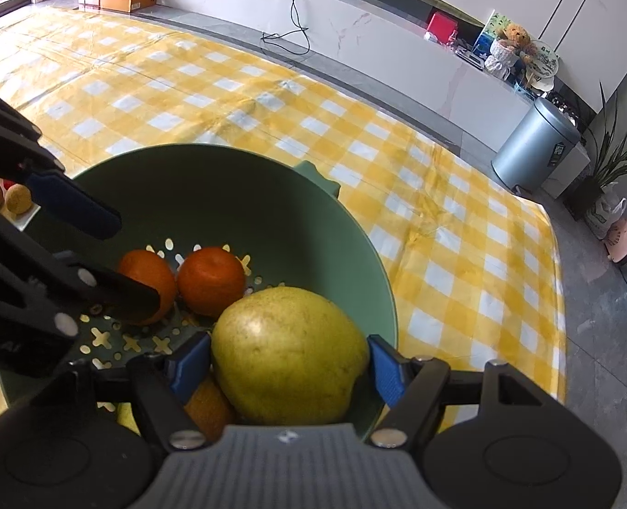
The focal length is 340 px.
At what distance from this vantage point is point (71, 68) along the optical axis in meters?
0.329

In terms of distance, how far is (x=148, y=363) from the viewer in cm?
8.5

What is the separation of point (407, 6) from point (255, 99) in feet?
5.128

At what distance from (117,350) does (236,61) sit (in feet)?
1.343

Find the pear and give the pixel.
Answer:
(290, 356)

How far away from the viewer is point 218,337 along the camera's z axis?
0.123 meters

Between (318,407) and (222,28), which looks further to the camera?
(222,28)

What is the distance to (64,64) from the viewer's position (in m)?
0.332

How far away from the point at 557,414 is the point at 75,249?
22.2 centimetres

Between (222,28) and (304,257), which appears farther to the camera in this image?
(222,28)

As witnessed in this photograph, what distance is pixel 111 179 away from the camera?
16.9 cm

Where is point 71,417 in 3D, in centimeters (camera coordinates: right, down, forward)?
(-4.9, 3.4, 5.1)

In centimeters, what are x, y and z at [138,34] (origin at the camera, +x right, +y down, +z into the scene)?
(-27.5, -36.0, 41.8)

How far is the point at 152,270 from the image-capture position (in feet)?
0.591

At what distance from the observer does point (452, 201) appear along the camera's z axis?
1.217 feet

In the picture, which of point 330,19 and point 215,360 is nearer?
point 215,360

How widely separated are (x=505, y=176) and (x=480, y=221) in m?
1.158

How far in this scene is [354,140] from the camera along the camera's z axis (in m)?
0.378
